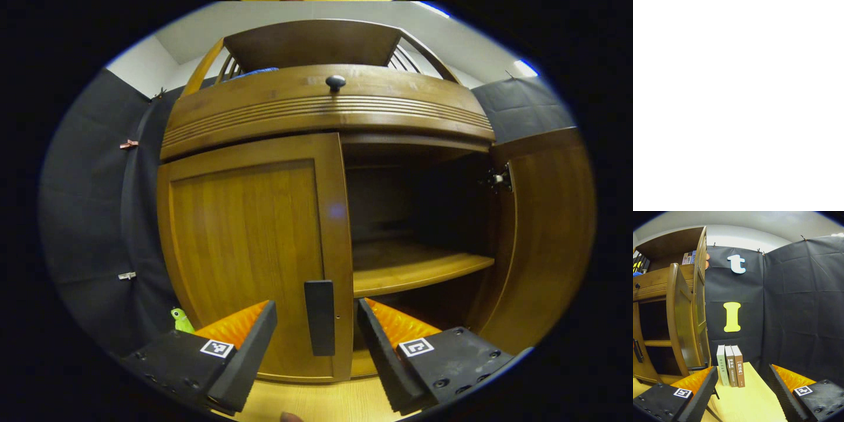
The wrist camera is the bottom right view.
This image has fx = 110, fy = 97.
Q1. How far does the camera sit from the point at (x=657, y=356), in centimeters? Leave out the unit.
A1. 65.7

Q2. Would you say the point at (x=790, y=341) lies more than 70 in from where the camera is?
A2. no

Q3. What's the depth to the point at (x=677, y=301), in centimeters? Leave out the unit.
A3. 13.5

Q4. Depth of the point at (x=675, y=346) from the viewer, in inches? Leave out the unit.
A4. 4.7

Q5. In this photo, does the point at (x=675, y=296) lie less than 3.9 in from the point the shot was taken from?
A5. no

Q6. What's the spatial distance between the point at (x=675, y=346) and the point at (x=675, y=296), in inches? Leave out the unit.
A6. 3.1

